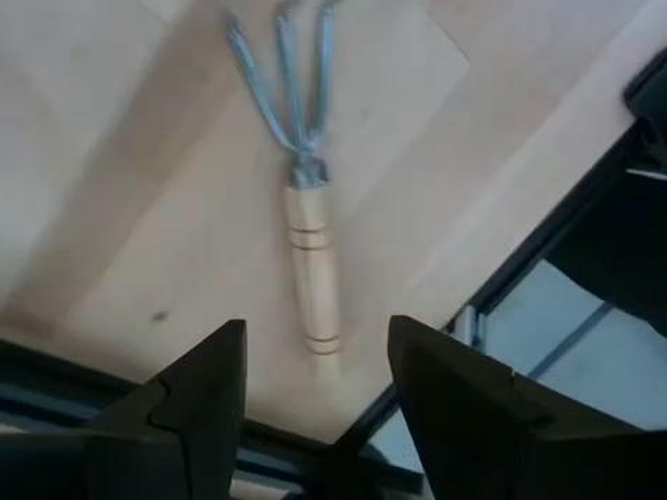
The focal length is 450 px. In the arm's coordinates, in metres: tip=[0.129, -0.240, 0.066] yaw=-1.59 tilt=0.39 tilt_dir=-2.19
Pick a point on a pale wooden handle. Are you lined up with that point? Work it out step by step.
Pale wooden handle: at (305, 200)
Going straight down, the gripper lands at: (235, 202)
Offset right in the picture ≈ 0.028 m
Offset up in the picture ≈ -0.002 m
Picture right, in the arm's axes = (cos(yaw), sin(yaw)) = (cos(-1.59), sin(-1.59)) = (-0.019, -1.000)
Picture up, in the arm's axes = (-sin(yaw), cos(yaw)) = (1.000, -0.019)
Move = offset right * picture right + offset up * picture up = 0.028 * (-0.019, -1.000) + (-0.002) * (1.000, -0.019) = (-0.003, -0.028) m
Target = tip + move = (0.129, -0.240) + (-0.003, -0.028) = (0.126, -0.268) m
Length of the move = sqrt((-0.003)^2 + (-0.028)^2) = 0.028 m
Lined up (within 0.02 m)? 0.028 >= 0.02, so no
